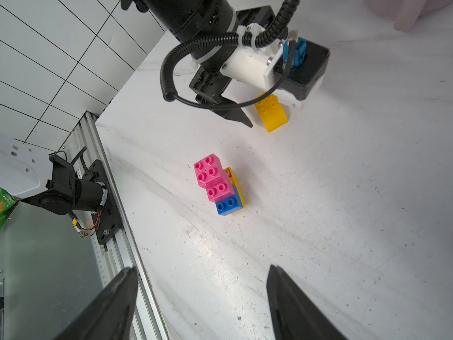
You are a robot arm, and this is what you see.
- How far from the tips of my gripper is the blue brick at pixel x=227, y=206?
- 17.1cm
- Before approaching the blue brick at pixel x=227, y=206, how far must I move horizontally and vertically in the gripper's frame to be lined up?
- 3.4cm right, then 7.1cm down
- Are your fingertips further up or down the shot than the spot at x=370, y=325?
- up
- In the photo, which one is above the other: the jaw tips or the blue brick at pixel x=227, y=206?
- the blue brick at pixel x=227, y=206
